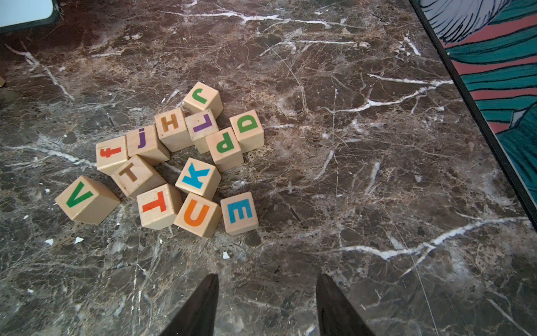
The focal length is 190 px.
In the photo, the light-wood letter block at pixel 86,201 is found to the left of the gripper.
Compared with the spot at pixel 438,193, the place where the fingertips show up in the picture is lower.
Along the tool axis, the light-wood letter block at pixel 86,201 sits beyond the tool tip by 3 inches.
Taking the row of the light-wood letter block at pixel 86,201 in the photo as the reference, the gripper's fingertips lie below it.
